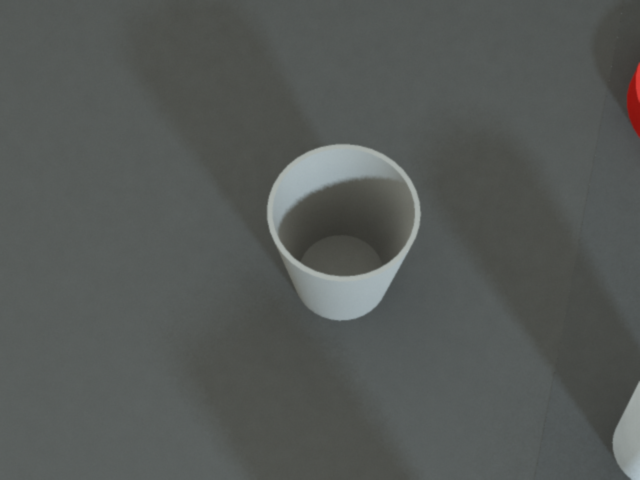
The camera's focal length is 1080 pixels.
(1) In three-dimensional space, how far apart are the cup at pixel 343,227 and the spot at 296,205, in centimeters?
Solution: 5.5
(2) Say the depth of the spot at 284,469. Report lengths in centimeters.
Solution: 65.5
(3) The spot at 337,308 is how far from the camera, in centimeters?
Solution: 66.5
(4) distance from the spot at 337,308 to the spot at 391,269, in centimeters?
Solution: 6.4
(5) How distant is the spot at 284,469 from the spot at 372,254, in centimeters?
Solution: 15.2
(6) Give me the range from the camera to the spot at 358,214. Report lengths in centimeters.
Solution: 69.3
